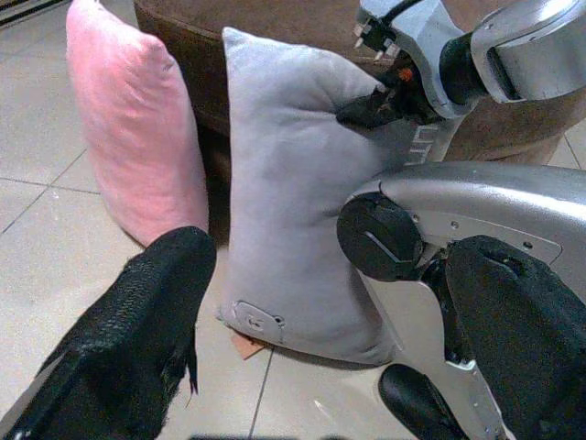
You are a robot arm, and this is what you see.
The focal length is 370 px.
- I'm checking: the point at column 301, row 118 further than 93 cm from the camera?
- no
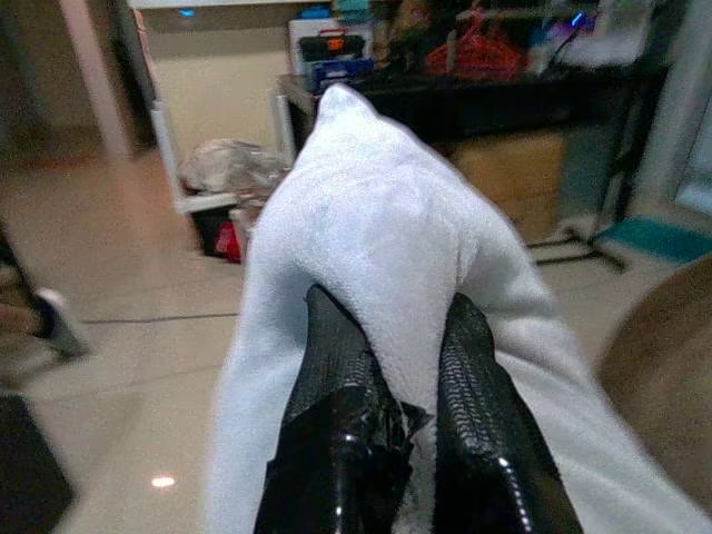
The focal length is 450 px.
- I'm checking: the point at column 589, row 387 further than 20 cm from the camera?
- no
